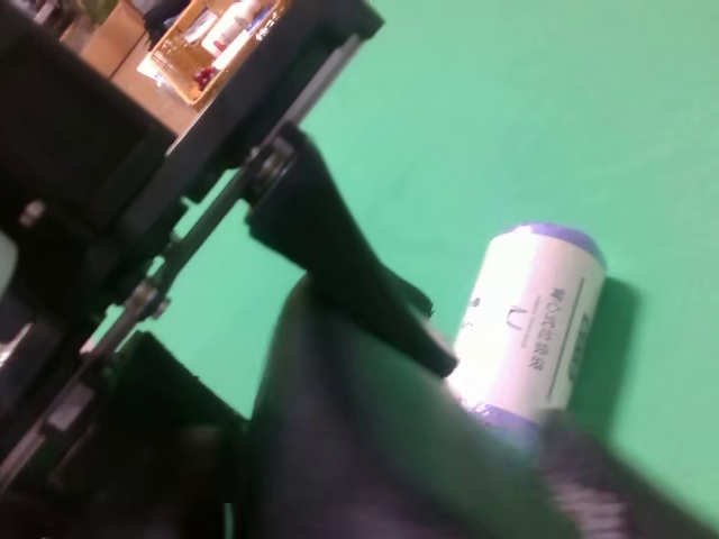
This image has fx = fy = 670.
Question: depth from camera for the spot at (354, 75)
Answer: roughly 67.6 cm

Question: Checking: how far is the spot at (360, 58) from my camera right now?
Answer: roughly 68.5 cm

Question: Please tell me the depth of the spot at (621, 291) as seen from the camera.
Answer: roughly 37.8 cm

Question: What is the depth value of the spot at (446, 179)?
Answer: roughly 51.3 cm

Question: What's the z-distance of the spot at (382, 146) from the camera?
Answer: roughly 58.5 cm

